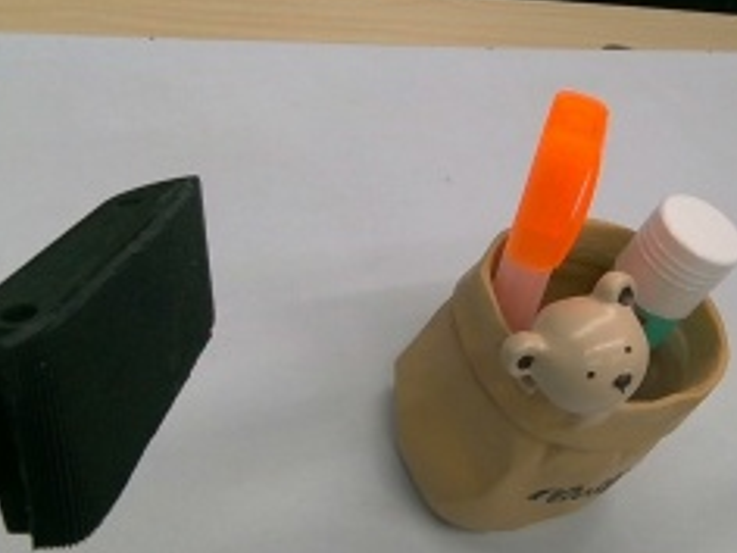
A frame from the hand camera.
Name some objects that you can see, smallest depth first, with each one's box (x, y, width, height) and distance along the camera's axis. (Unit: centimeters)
orange highlighter: [493, 91, 116, 240], 15.6 cm
beige pen holder: [393, 219, 335, 312], 18.8 cm

